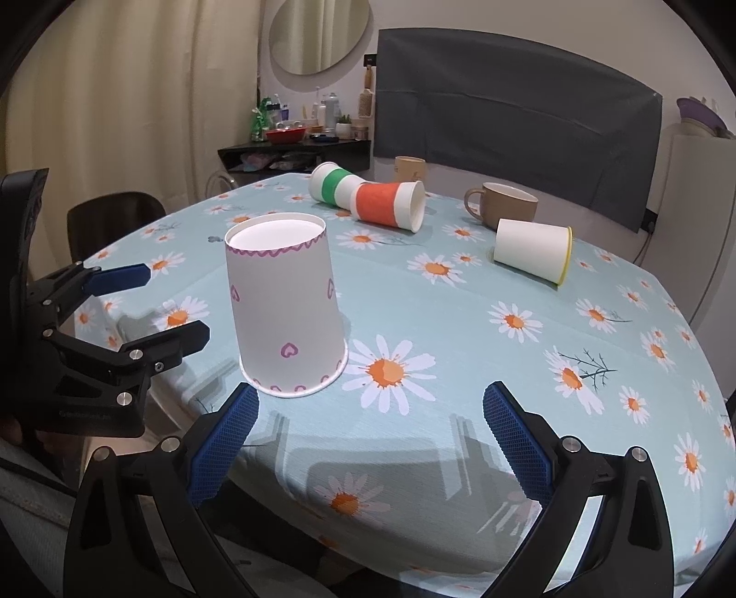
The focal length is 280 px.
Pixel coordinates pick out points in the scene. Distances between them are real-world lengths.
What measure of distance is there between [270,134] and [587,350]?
1211 mm

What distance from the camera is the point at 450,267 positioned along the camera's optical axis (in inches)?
11.95

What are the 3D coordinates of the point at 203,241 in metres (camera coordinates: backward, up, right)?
(-0.336, 0.090, -0.225)

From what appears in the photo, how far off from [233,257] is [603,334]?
332mm

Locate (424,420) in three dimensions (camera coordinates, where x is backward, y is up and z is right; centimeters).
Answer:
(-15.3, -6.6, 3.3)

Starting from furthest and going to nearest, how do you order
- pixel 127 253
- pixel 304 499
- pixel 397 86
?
pixel 397 86, pixel 127 253, pixel 304 499

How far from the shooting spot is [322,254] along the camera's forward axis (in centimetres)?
13.5

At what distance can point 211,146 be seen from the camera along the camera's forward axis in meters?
1.022

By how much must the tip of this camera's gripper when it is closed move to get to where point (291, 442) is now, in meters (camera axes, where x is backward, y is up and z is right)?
(-0.007, -0.037, -0.042)

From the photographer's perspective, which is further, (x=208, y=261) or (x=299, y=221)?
(x=208, y=261)

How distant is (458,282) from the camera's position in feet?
0.914

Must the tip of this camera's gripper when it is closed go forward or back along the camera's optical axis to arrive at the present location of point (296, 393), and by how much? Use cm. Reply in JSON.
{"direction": "forward", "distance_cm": 3.1}

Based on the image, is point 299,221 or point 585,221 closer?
point 299,221

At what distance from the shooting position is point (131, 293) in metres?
0.233

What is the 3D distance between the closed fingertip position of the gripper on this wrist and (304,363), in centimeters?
4.3

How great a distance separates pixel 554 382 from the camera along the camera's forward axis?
174mm

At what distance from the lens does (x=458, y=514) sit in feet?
0.348

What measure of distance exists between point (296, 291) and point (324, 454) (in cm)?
8.5

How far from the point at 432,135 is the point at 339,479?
114.2cm

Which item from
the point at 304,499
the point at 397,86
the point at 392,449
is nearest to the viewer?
the point at 304,499

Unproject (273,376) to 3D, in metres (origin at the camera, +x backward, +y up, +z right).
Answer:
(-0.154, -0.041, -0.054)

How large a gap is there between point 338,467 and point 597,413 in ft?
0.616

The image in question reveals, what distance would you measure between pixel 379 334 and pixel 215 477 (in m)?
0.158

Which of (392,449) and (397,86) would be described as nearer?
(392,449)

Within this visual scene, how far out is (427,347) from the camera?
203mm

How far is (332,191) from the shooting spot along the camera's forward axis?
413mm

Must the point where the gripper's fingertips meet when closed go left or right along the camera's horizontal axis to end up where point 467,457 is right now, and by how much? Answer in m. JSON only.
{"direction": "right", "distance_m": 0.054}
